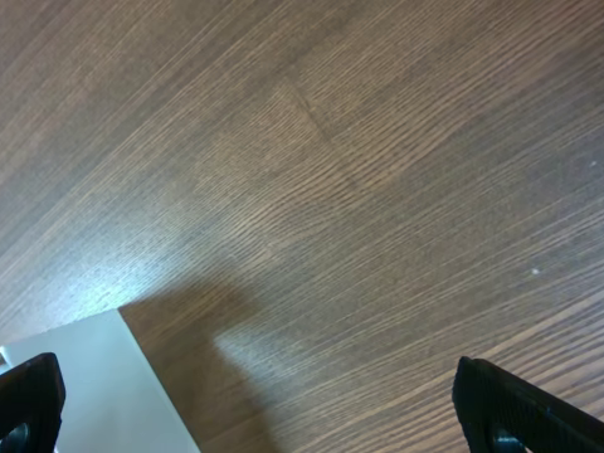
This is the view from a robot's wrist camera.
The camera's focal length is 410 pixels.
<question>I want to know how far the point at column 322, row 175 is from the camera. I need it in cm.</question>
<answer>28 centimetres</answer>
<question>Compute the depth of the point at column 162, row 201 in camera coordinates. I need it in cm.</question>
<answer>31 centimetres</answer>
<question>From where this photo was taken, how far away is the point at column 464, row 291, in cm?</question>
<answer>26 centimetres</answer>
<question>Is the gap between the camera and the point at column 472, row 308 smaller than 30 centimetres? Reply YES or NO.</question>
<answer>YES</answer>
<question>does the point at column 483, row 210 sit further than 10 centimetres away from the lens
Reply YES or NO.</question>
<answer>YES</answer>
